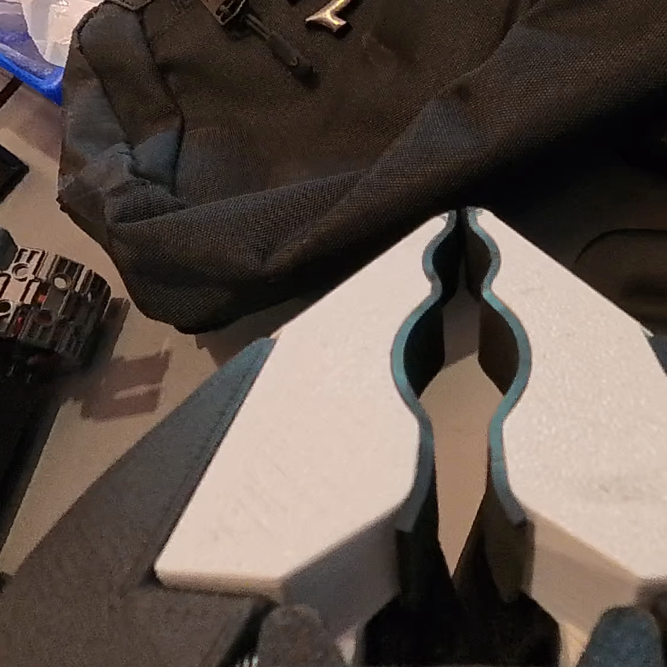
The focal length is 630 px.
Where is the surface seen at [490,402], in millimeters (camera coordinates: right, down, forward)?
(50, 21, 192)

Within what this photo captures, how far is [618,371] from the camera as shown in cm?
8.3

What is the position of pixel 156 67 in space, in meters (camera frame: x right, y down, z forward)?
(-0.067, -0.107, 0.264)

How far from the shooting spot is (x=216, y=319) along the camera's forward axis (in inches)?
7.82

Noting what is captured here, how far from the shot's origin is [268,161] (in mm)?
229

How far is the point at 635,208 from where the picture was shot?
18.9cm

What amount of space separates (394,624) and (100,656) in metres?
0.12

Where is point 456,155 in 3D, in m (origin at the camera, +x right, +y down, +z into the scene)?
(0.033, -0.047, 0.159)

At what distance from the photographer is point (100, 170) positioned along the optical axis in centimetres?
21.2

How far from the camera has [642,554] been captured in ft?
0.20

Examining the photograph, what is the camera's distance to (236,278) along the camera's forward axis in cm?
18.1

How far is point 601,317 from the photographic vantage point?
0.09 m

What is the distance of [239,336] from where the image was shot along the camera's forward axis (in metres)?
0.26
